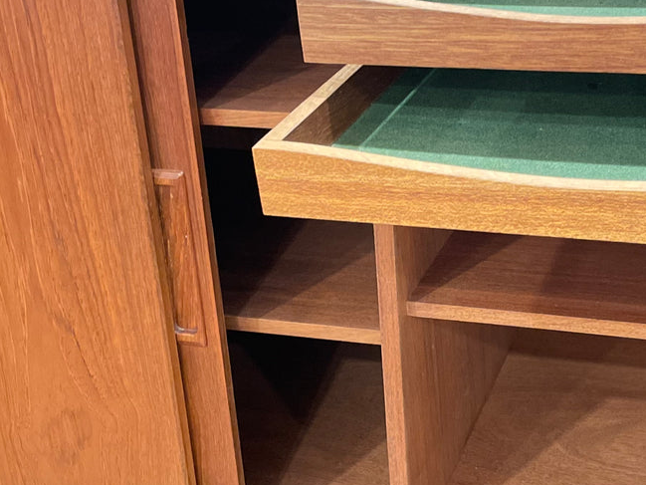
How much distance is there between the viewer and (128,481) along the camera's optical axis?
0.97 m

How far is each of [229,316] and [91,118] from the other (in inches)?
8.4

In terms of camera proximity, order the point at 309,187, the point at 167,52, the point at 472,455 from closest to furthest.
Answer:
the point at 309,187, the point at 167,52, the point at 472,455

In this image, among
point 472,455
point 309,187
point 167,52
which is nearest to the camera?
point 309,187

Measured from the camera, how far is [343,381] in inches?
47.4

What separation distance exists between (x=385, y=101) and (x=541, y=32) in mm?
189

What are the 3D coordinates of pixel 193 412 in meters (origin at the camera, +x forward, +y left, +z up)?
(0.94, 0.11, -0.15)

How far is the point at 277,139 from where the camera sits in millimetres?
685

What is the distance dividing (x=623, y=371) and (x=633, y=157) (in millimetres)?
541

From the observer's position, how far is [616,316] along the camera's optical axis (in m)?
0.79

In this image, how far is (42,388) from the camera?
3.14 ft

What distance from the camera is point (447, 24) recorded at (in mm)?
651

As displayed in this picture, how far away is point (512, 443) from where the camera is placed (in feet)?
3.51

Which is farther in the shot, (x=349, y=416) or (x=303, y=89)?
(x=349, y=416)

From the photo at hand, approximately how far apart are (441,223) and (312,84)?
26 centimetres

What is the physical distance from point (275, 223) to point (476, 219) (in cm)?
49

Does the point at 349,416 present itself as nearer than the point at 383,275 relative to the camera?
No

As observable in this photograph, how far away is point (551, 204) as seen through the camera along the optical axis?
62cm

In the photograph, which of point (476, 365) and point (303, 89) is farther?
point (476, 365)

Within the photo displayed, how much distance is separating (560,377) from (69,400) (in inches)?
20.6

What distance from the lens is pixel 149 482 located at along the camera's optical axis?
96 cm

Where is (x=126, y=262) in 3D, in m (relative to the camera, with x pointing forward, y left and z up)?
(0.87, 0.15, -0.02)

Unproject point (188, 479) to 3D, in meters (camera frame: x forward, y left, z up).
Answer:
(0.95, 0.11, -0.21)
